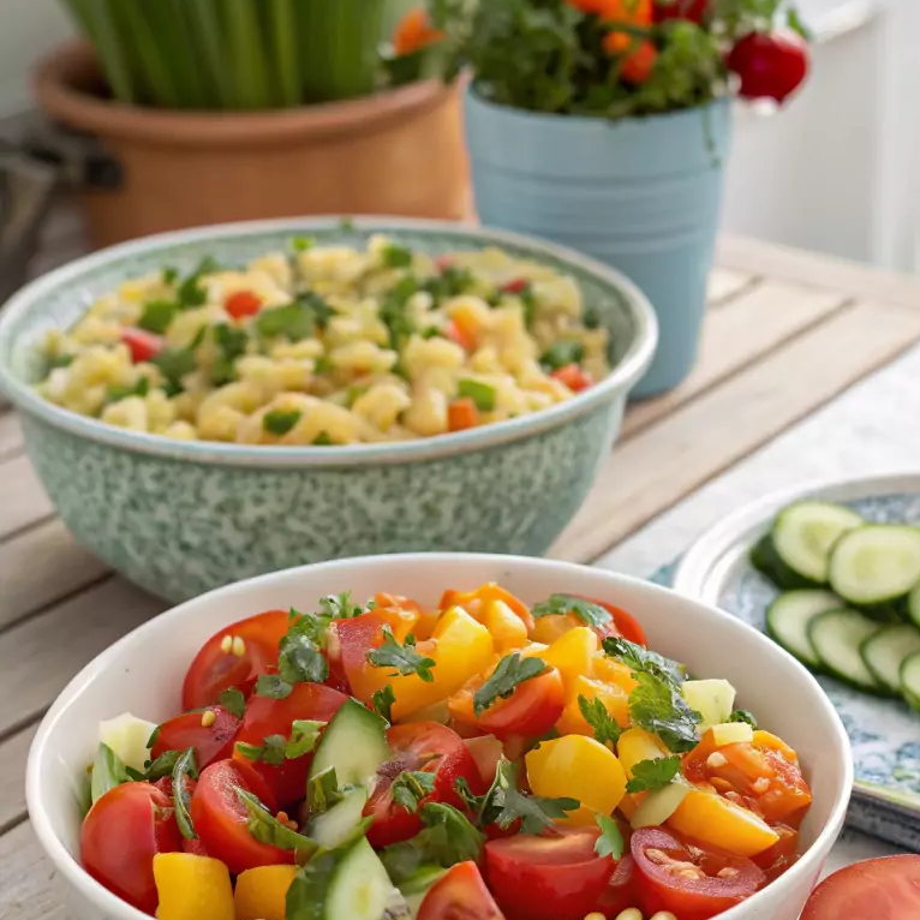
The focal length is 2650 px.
Q: Depth to the terracotta flower pot, please. Round it.
A: 133cm.
Q: Find which of the yellow bell pepper piece at (449,667) and the blue ceramic planter lies farther from the camera.
A: The blue ceramic planter.
Q: I wonder which is bigger, the terracotta flower pot or the yellow bell pepper piece at (449,667).
A: The terracotta flower pot.
Q: How long is the blue ceramic planter, measured along its longest visible side? Round it.
A: 13cm.
